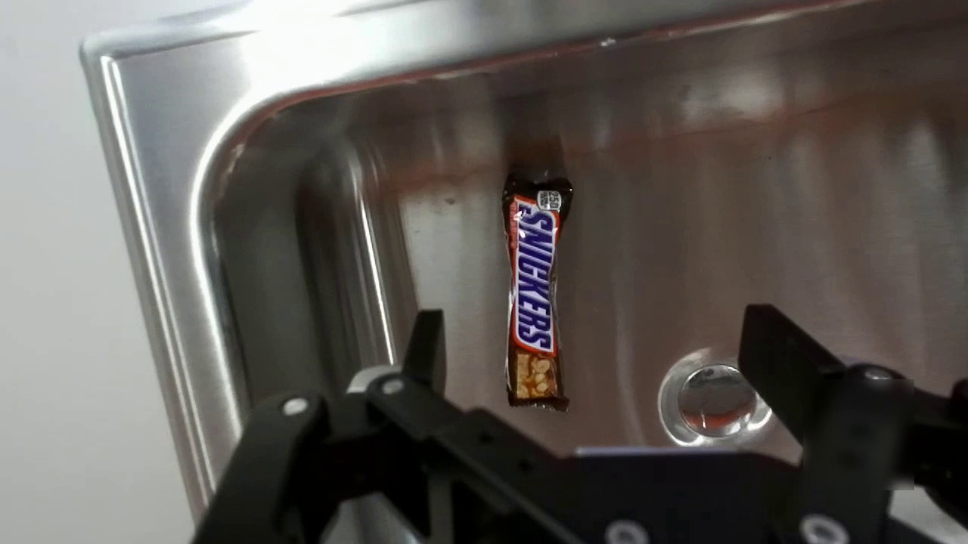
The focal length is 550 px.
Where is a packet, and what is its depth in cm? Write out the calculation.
Position in the image: (535, 280)
Opposite edges: (533, 406), (537, 182)
Apparent size = sqrt((537 - 533)^2 + (406 - 182)^2) = 224 px
True size ≈ 12.4 cm
Distance from the camera = focal length * true size / apparent size = 550 * 12.4 / 224 = 30.4 cm
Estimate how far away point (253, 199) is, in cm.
22.6
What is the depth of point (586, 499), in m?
0.077
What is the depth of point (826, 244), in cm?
29.8
